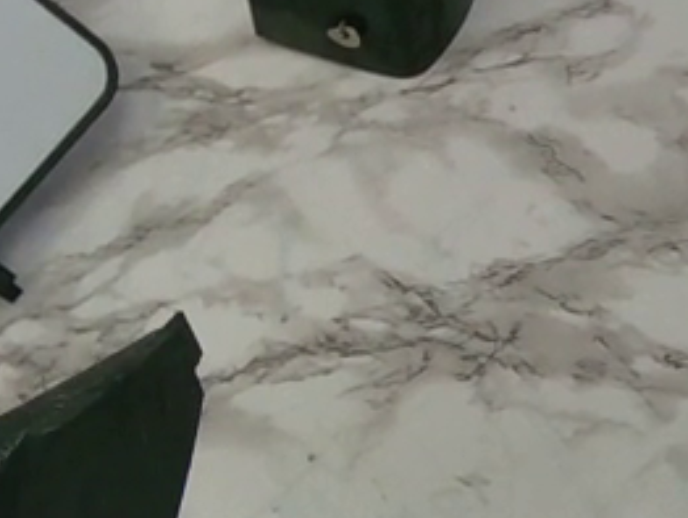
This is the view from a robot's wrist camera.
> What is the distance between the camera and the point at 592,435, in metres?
0.444
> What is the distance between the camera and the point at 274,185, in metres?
0.552
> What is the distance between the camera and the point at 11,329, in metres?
0.554
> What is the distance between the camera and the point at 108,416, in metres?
0.126
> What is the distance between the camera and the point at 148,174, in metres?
0.577
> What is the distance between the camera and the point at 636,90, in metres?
0.518
